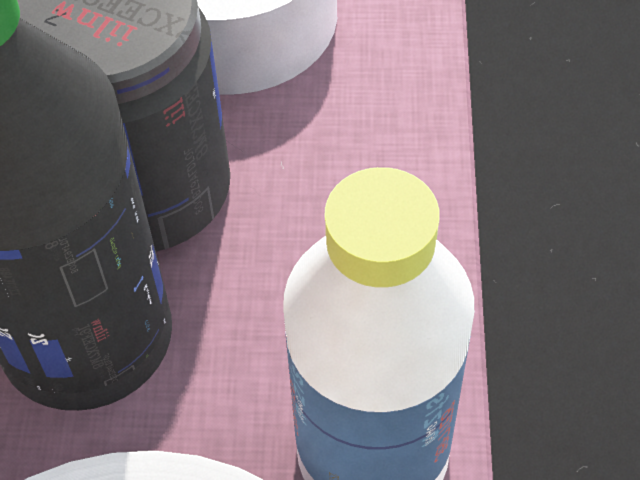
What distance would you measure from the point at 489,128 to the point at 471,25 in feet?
0.630

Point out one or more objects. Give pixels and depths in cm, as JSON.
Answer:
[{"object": "bottle", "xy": [377, 335], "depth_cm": 32.6}]

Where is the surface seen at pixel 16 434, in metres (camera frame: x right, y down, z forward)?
(-0.114, 0.073, 0.445)

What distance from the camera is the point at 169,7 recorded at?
1.363ft

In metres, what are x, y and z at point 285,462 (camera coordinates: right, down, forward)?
(-0.013, 0.082, 0.437)

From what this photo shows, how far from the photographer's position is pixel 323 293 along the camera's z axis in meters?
0.329

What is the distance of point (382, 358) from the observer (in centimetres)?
33.0

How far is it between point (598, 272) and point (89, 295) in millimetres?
1181

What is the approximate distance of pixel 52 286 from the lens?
0.377 m

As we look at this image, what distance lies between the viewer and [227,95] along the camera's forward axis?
535 mm

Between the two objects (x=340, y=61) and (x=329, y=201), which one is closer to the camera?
(x=329, y=201)

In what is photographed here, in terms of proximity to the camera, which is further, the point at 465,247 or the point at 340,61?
the point at 340,61

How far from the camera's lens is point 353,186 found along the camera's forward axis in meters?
0.317

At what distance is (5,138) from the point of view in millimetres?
332

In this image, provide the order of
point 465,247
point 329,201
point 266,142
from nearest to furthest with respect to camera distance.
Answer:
point 329,201
point 465,247
point 266,142

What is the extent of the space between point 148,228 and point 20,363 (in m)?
0.068

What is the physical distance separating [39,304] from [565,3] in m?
1.483

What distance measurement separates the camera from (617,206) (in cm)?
154.6
